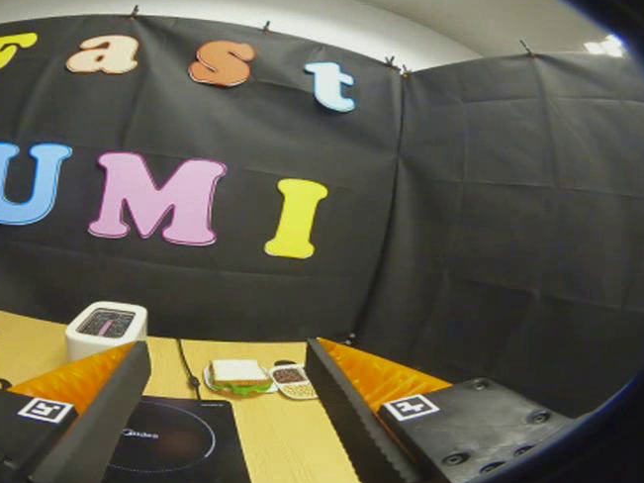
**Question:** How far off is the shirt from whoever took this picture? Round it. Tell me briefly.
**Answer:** I don't see the shirt anywhere in the frame.

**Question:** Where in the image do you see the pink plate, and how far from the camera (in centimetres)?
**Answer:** No pink plate in view, so I can't say.

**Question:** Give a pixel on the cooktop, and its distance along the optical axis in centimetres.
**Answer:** column 176, row 445, 27 centimetres

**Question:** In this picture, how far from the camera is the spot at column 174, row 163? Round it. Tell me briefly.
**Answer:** 68 centimetres, roughly.

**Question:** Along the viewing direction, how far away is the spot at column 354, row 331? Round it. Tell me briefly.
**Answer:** 100 centimetres from the camera.

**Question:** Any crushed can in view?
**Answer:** No.

